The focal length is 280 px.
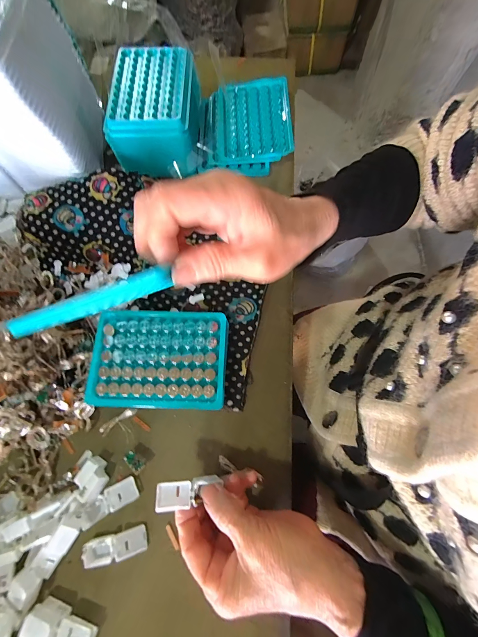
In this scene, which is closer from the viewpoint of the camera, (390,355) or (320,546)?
(320,546)

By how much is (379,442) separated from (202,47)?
6.005ft

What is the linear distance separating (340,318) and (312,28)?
1666mm

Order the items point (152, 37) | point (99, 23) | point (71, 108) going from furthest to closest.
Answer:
1. point (152, 37)
2. point (99, 23)
3. point (71, 108)

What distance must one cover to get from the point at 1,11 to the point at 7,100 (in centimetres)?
6.6

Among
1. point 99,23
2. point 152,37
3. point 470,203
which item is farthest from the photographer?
point 152,37

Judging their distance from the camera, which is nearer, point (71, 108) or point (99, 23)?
point (71, 108)

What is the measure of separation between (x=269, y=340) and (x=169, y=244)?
180 mm

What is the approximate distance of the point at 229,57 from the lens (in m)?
1.397

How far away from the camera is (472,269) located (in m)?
0.181

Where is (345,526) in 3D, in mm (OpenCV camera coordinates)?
(113, 221, 297)

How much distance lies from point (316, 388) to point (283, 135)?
1.099 feet

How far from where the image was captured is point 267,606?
193mm

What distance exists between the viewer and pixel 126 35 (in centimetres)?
118.3

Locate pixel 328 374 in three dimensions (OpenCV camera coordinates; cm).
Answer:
(10.6, 6.7, 33.3)

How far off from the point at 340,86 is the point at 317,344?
1635 millimetres

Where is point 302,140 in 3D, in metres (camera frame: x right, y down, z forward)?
(0.318, -0.895, 1.402)

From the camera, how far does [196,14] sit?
128.4cm

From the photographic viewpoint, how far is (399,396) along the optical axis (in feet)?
0.698

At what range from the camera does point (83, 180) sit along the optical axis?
32.4cm

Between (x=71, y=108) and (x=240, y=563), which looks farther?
(x=71, y=108)

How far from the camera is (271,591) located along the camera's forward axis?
19.3 cm

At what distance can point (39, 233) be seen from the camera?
0.319m
